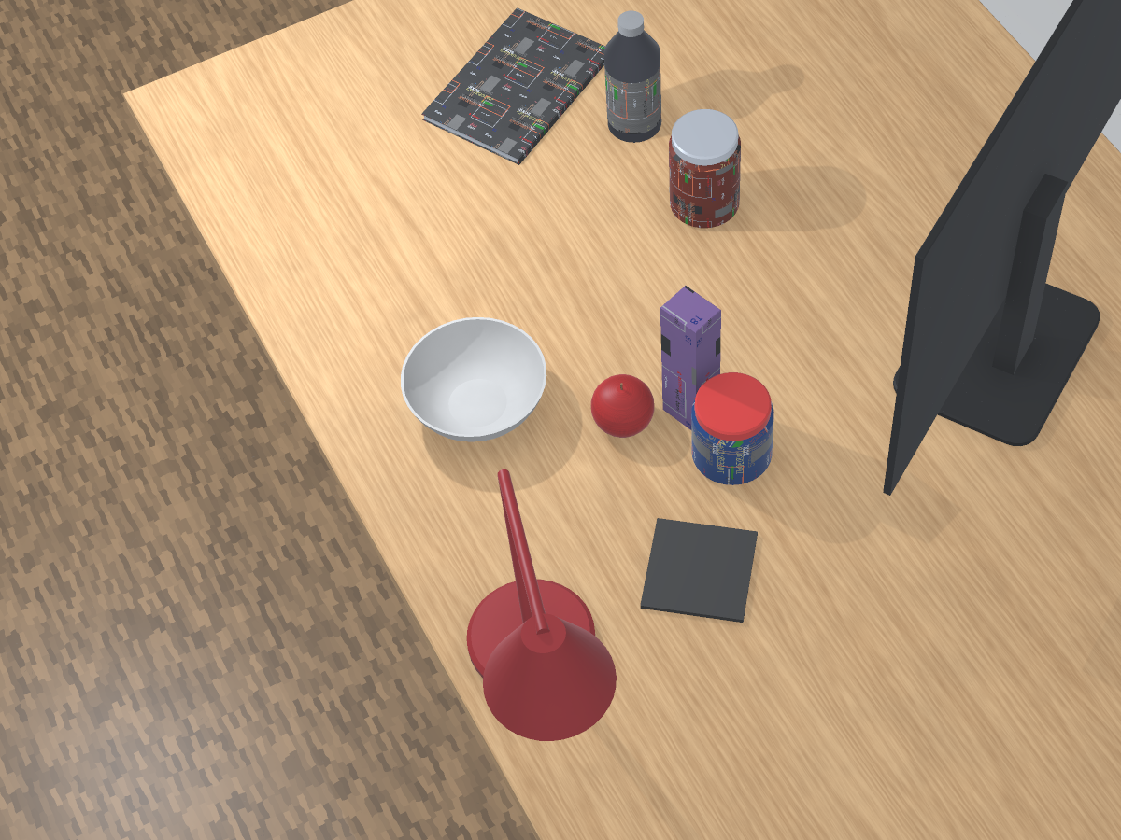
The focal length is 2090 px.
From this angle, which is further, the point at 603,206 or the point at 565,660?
the point at 603,206

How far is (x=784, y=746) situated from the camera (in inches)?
82.17

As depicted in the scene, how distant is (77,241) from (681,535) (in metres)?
1.829

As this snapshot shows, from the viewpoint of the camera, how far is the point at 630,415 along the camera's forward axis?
2.258 m

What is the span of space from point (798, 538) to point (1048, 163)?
18.40 inches

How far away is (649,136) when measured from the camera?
100.28 inches

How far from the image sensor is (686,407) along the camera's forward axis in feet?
7.470

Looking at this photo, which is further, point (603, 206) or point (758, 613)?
point (603, 206)

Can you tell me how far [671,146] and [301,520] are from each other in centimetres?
119.2

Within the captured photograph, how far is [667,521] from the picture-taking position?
7.333ft

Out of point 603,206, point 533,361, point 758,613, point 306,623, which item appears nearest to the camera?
point 758,613

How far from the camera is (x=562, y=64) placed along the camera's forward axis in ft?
8.568

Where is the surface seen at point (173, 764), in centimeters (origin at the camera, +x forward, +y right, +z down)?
(311.6, -57.8, 51.5)

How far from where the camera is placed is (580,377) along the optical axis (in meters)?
2.355

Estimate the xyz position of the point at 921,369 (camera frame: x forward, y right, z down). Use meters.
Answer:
(1.968, 0.340, -0.048)

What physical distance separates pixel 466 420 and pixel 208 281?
4.668ft

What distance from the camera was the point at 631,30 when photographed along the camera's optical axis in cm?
241.5

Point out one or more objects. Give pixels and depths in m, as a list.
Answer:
- box (688,350): 2.186 m
- tile (699,570): 2.199 m
